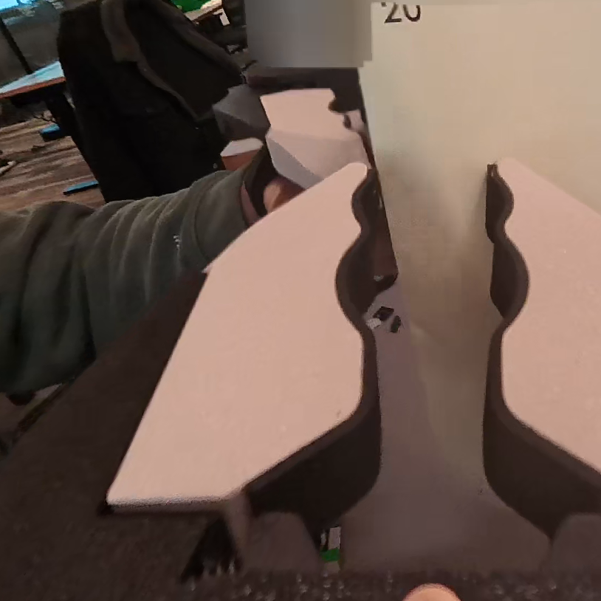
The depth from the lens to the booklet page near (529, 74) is 12.5cm.
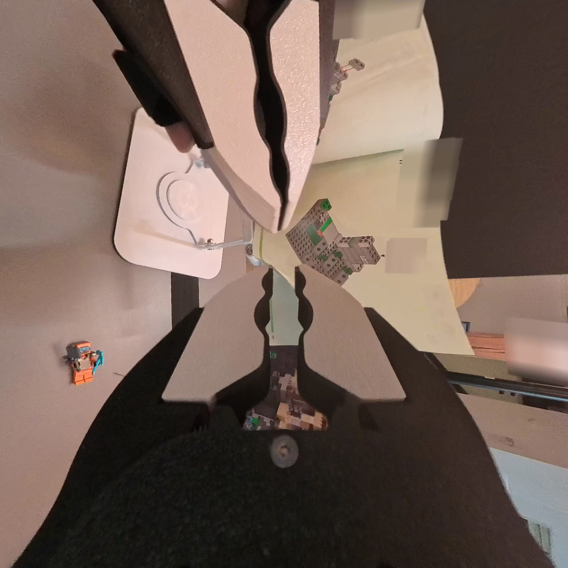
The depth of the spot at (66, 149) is 26.3cm.
